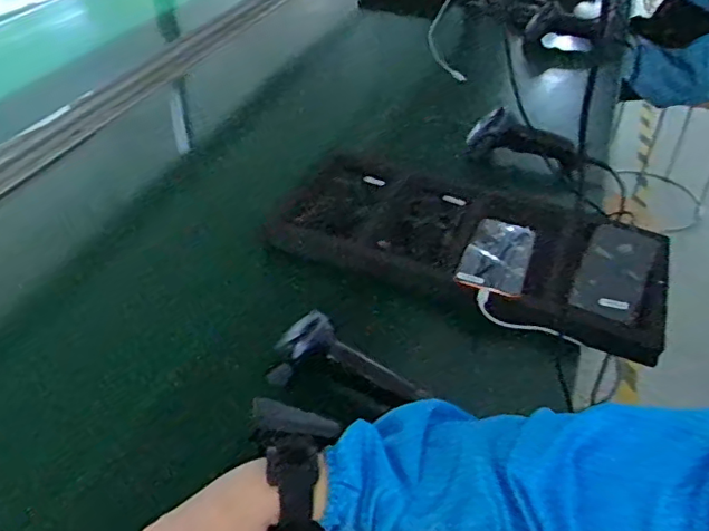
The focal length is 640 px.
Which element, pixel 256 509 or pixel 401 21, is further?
pixel 401 21

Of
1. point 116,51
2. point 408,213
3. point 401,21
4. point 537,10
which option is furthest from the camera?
point 116,51

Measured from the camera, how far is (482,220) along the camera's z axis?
0.807m

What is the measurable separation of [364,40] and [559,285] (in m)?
1.245

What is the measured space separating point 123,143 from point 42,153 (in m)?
1.023

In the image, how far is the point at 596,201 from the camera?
0.818 m

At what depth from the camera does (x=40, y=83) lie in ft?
5.789

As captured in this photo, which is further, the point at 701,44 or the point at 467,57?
the point at 467,57

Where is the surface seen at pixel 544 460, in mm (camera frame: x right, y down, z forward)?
(127, 131, 428)

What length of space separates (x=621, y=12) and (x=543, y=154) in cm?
59.0

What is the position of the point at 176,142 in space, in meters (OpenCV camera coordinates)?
(-0.585, -0.407, 2.107)

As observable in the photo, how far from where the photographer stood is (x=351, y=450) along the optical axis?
0.437 meters

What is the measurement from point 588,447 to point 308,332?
279 mm

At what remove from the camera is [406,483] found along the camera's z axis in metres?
0.427

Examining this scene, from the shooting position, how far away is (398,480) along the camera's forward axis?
427mm

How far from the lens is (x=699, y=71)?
4.164 ft

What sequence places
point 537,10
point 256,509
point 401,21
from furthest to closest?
point 401,21, point 537,10, point 256,509

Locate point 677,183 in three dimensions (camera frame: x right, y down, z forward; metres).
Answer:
(0.841, -0.214, 1.664)

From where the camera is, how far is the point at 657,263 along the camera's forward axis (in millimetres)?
684

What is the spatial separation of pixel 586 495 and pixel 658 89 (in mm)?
1288

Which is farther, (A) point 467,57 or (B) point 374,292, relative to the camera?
(A) point 467,57

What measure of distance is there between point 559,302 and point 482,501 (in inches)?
12.40

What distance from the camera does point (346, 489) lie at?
42.6 centimetres
